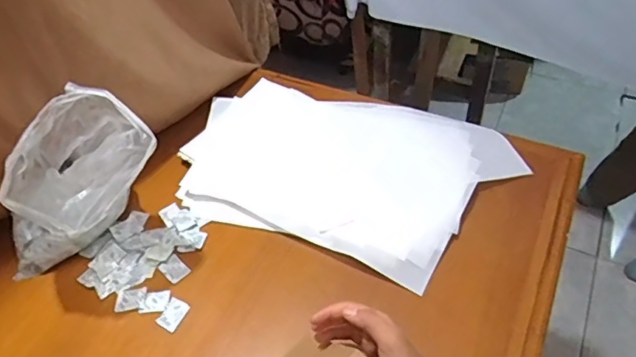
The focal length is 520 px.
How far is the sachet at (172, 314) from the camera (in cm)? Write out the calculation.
Endpoints: (182, 300), (163, 328)
Real size ~ 4.4 cm
Size in pixels = sqrt((182 - 163)**2 + (328 - 300)**2) = 34 px
Distance = focal length * real size / size in pixels = 520 * 4.4 / 34 = 67.3 cm
